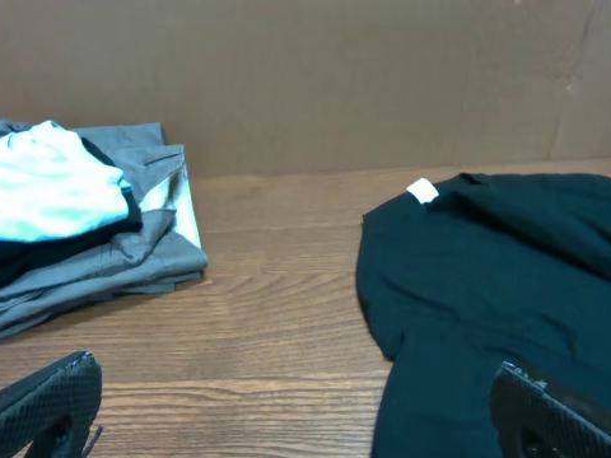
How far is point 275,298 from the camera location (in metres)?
0.38

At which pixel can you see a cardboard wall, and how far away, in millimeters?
(298, 76), 537 millimeters

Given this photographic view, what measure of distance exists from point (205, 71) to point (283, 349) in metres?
0.38

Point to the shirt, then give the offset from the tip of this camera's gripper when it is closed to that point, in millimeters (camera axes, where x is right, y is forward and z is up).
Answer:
(527, 293), offset (197, 268, -22)

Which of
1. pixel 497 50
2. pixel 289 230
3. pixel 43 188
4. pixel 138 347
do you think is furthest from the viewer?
pixel 497 50

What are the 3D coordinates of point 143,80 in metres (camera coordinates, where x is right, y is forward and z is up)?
(-0.211, 0.532, 0.193)

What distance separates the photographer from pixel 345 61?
53.0cm

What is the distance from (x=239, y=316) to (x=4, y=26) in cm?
46.2

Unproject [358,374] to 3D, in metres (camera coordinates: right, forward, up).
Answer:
(0.038, 0.298, -0.105)

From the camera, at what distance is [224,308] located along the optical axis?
1.199ft

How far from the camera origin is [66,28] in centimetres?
49.3

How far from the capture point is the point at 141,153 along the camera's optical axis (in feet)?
1.64

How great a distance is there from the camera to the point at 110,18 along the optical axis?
490 mm

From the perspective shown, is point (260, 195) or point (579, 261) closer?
point (579, 261)

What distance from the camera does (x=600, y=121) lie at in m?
0.59

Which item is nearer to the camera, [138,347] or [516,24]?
[138,347]

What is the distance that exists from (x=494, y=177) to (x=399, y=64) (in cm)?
18.8

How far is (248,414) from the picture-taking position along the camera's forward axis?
10.79 inches

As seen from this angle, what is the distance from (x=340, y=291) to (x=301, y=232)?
11.3cm
